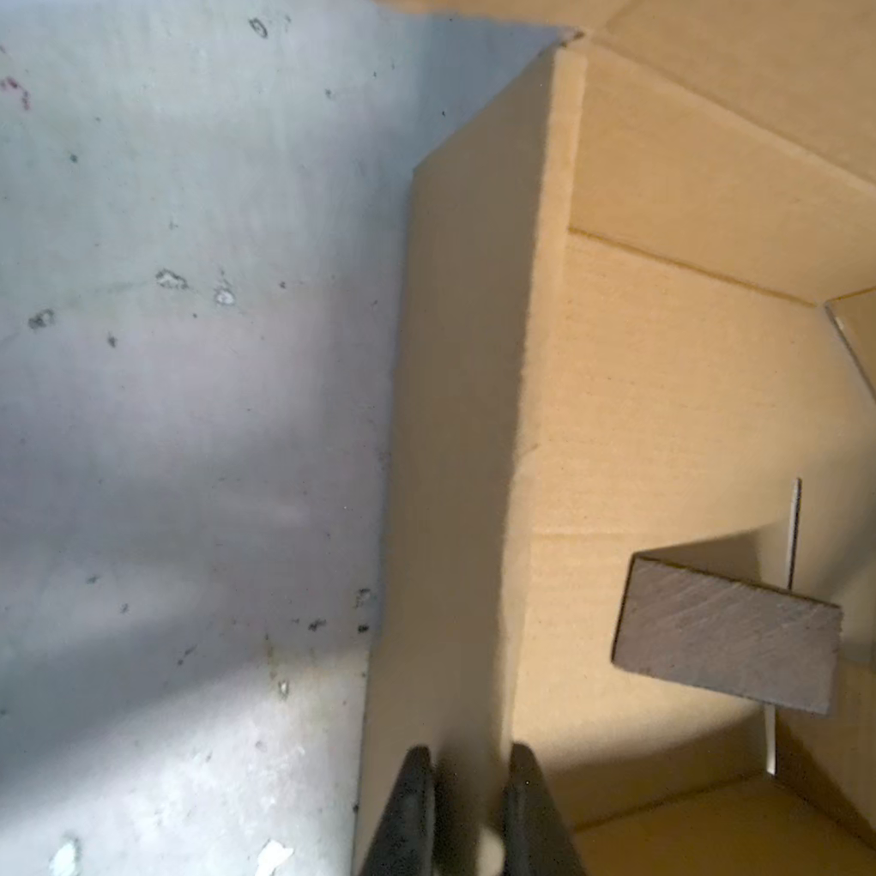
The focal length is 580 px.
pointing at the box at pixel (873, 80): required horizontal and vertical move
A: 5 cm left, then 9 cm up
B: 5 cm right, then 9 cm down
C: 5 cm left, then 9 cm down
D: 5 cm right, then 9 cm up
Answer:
D: 5 cm right, then 9 cm up
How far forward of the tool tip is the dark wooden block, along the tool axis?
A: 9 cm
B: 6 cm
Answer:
B: 6 cm
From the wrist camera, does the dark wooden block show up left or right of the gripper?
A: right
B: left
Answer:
A: right
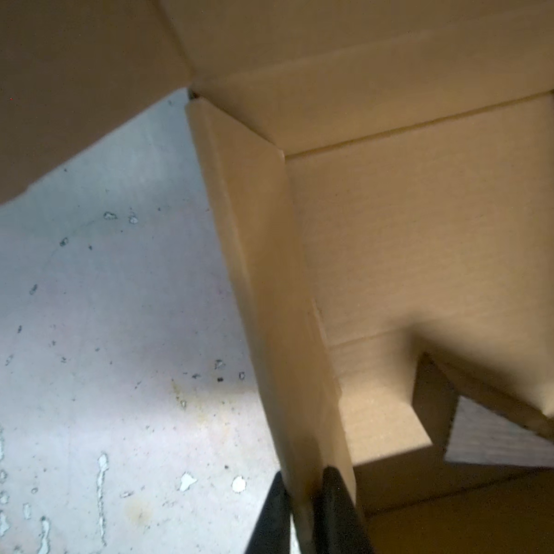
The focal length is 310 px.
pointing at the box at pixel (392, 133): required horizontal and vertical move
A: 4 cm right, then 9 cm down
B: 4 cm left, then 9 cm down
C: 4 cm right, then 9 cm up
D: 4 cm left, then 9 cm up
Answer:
C: 4 cm right, then 9 cm up
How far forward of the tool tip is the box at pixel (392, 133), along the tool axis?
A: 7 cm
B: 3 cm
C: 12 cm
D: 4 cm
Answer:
A: 7 cm
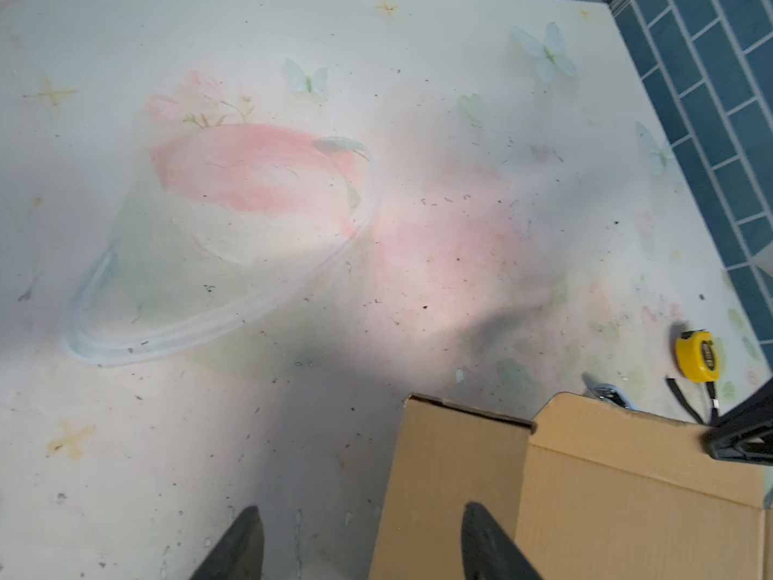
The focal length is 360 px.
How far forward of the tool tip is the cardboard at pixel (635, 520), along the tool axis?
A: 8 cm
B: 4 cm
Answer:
A: 8 cm
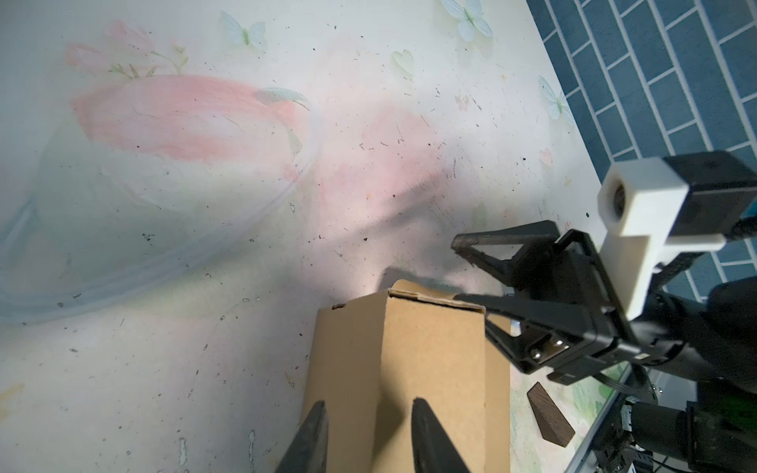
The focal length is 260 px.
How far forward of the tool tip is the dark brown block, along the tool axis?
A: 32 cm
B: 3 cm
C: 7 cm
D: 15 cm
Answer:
D: 15 cm
